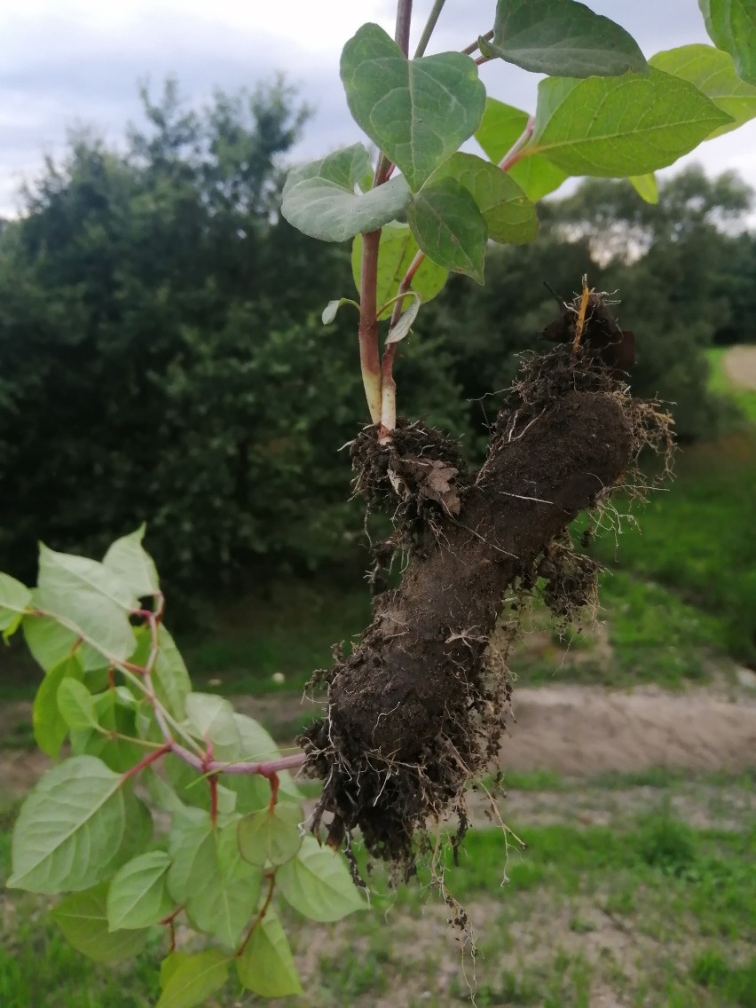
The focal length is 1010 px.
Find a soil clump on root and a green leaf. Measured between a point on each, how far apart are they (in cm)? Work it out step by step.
Soil clump on root: at (462, 585), depth ≈ 37.5 cm
Green leaf: at (620, 122), depth ≈ 36.1 cm
Gap in the image plane ≈ 17.5 cm
Depth gap = 37.5 - 36.1 = 1.4 cm
Straight-line distance = √(gap in the image plane² + depth gap²) = √(17.5² + 1.4²) = 17.6 cm
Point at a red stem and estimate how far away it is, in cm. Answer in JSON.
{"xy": [371, 323], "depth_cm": 39.3}
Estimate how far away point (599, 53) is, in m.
0.310
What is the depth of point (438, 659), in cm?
37.0
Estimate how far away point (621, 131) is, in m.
0.363
